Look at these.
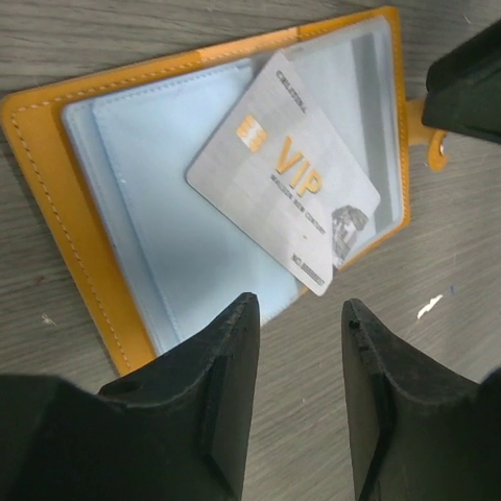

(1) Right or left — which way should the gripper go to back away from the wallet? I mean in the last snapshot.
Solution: right
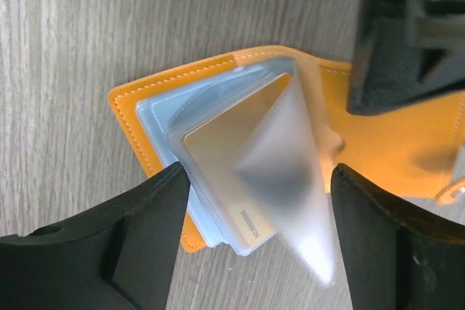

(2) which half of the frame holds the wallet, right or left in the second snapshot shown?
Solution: right
